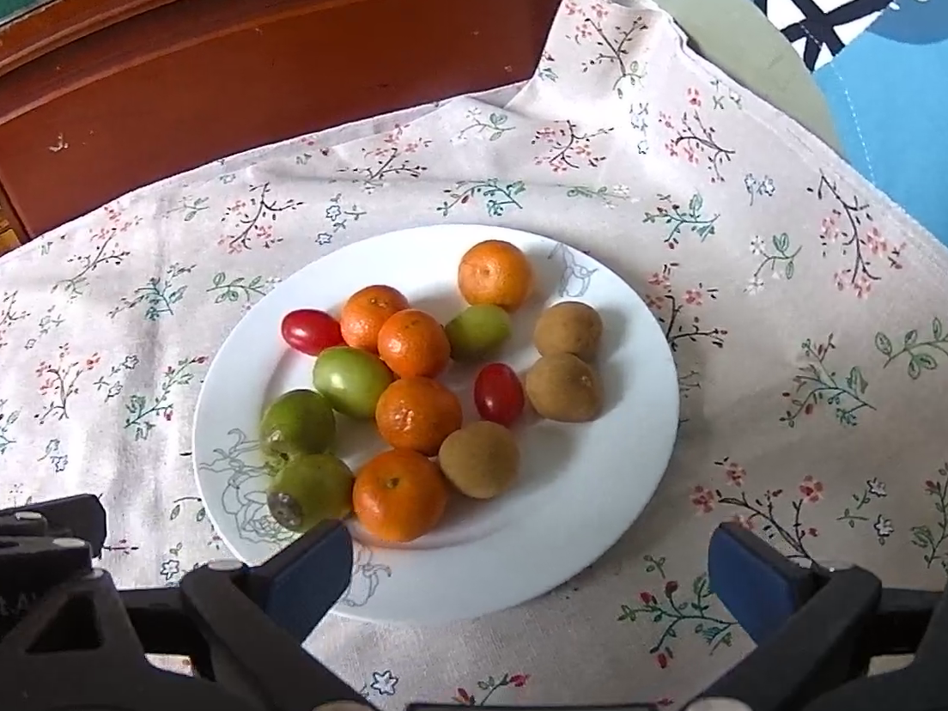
Operator: Should the camera swing right or left to bring the red cherry tomato at pixel (306, 331) toward the centre of the view?
1) right
2) left
Robot: 2
Operator: Suppose the picture is rotated 270 degrees counterclockwise. Is the red cherry tomato at pixel (306, 331) then in the top or bottom half?
1) top
2) bottom
Robot: 1
